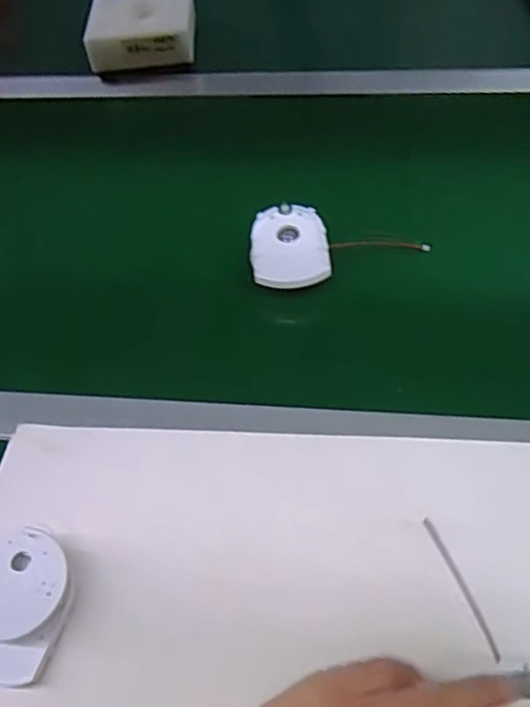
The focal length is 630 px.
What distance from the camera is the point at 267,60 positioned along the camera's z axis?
6.406 ft

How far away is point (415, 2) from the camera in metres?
1.945

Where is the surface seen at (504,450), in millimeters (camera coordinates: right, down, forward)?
(157, 64, 408)

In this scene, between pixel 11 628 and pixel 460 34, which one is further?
pixel 460 34

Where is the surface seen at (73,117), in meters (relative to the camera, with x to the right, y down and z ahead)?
(-0.280, -0.345, 0.954)

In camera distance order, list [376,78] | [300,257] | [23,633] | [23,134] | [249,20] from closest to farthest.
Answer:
[23,633] → [300,257] → [376,78] → [23,134] → [249,20]

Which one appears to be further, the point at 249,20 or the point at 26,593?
the point at 249,20

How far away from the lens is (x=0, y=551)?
0.373m

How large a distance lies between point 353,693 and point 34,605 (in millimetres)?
185

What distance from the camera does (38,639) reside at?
1.177 feet

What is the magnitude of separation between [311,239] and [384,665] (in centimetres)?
33.4

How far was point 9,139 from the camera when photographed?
927mm

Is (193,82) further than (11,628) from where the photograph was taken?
Yes

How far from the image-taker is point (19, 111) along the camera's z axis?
0.919m

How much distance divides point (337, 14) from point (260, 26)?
231 millimetres

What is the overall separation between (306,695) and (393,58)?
2.061 meters

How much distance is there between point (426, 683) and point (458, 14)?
213.7 centimetres

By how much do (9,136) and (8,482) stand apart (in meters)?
0.657

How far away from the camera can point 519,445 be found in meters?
0.406

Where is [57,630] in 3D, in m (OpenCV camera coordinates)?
(-0.123, 0.164, 0.369)

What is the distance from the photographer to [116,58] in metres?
0.729

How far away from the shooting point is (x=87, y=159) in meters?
0.986

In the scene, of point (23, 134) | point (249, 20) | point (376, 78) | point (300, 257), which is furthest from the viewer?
point (249, 20)
